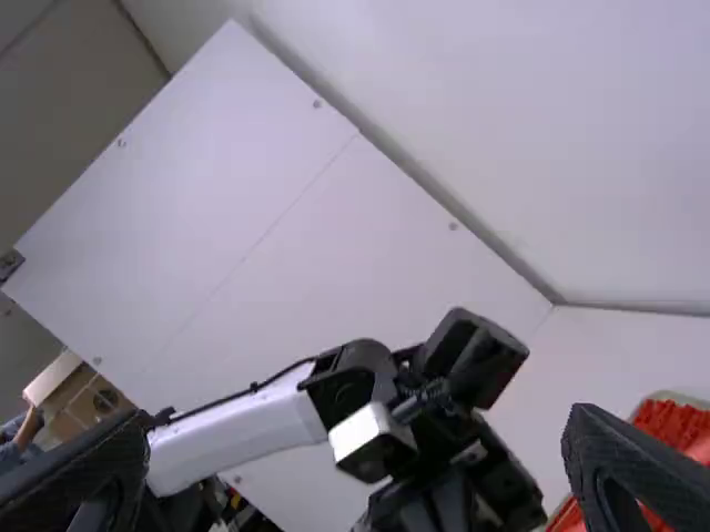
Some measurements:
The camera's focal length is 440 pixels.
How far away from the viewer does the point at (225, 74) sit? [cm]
about 95.7 cm
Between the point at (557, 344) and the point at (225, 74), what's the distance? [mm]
about 914 mm
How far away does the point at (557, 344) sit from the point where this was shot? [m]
about 0.885 m
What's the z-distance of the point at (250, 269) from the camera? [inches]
about 37.4 in
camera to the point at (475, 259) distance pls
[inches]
about 39.4 in
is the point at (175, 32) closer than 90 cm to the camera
no
